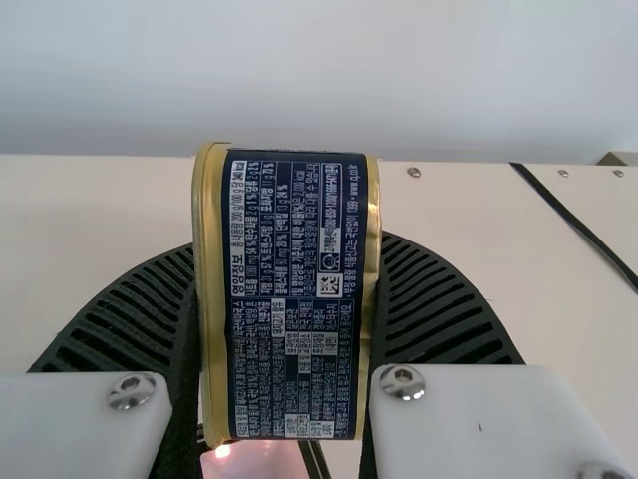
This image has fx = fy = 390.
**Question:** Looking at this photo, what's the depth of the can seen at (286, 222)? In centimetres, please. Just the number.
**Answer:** 9.9

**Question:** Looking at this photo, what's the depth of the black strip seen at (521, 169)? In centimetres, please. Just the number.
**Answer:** 46.9

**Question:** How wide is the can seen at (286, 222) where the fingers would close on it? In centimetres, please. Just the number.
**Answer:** 4.6

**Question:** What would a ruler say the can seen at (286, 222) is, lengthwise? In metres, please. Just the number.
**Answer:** 0.081

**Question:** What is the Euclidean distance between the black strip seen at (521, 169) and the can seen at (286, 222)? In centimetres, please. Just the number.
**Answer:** 45.5

